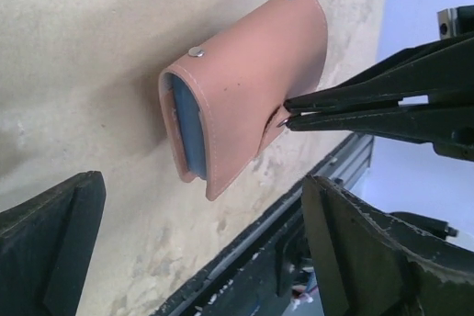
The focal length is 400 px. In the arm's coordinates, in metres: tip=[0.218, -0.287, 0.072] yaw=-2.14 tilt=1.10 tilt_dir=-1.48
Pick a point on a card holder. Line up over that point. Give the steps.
Card holder: at (255, 66)
Spot straight below the gripper: (88, 149)
Error right in the picture ≈ 0.050 m
Error up in the picture ≈ 0.038 m
Picture right, in the arm's axes = (cos(yaw), sin(yaw)) = (cos(-2.14), sin(-2.14)) = (-0.539, -0.842)
Picture up, in the arm's axes = (-sin(yaw), cos(yaw)) = (0.842, -0.539)
Move = error right × picture right + error up × picture up = 0.050 × (-0.539, -0.842) + 0.038 × (0.842, -0.539) = (0.005, -0.063) m
Target = tip + move = (0.218, -0.287) + (0.005, -0.063) = (0.223, -0.350) m
Distance to move = √(0.005² + (-0.063)²) = 0.063 m
Lined up before the move (within 0.02 m)? 0.063 ≥ 0.02, so no
